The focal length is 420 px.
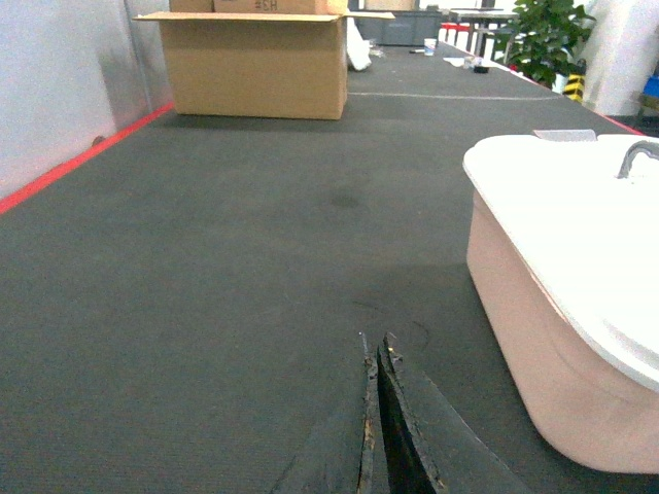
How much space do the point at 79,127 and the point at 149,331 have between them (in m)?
0.691

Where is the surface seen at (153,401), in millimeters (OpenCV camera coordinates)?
(-155, 123, 348)

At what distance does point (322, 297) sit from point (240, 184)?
36.2 centimetres

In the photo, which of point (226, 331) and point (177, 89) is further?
point (177, 89)

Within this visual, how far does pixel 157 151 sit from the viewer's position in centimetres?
89.1

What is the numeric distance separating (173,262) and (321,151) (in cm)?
47.5

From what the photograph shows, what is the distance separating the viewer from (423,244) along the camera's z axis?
569mm

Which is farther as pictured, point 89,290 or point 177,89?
point 177,89

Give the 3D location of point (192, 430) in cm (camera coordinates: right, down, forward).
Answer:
(-11.6, 13.8, 32.6)

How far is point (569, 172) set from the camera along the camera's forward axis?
1.193ft

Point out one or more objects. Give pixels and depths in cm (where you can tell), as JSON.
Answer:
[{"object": "box", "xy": [525, 319], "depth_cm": 32.3}, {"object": "brown cardboard carton", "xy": [257, 62]}]

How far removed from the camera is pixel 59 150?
82.8 cm

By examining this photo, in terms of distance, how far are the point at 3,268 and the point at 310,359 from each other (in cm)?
41.6

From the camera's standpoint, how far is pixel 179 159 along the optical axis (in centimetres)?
85.5

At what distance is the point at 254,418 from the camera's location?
0.336 m

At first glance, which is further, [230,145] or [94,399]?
[230,145]

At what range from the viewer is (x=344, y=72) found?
45.79 inches

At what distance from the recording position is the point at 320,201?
689mm
